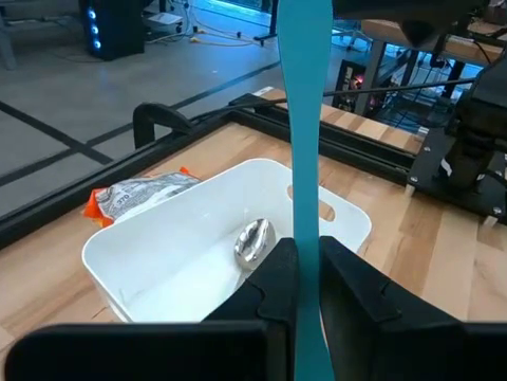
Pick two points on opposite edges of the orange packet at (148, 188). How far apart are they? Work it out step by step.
Real span ≈ 12.2 cm
Edges: (83, 214), (188, 173)
Apparent span = √((188 - 83)² + (214 - 173)²) = 113 px
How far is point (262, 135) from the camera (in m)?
0.557
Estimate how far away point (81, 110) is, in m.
2.347
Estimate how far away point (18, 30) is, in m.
2.878
